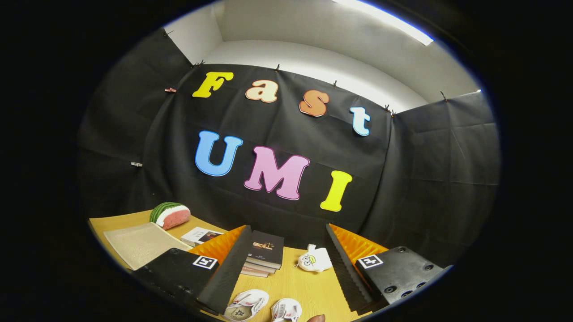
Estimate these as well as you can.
Query: Give me the direct distance from pixel (200, 132) to the thin booklet at (201, 235). In millimeters, please.
Result: 791 millimetres
Query: Estimate depth: pixel (168, 170). In millimeters, please.
Result: 832 millimetres
Query: Tell me the distance from the viewpoint to pixel (287, 260). In millimeters, please.
Result: 594 millimetres
Query: Please estimate how far the watermelon-slice plush at (170, 214) lies from pixel (245, 98). In millimeters, please.
Result: 989 millimetres
Query: quick q: the thin booklet at (201, 235) under 200 millimetres from the cam? Return a boolean.
Result: false
Query: Estimate the true distance between pixel (168, 170) and pixel (287, 260). In millimeters, please.
Result: 1066 millimetres
Query: Say the depth of the watermelon-slice plush at (170, 214). In millimeters, please.
Result: 498 millimetres
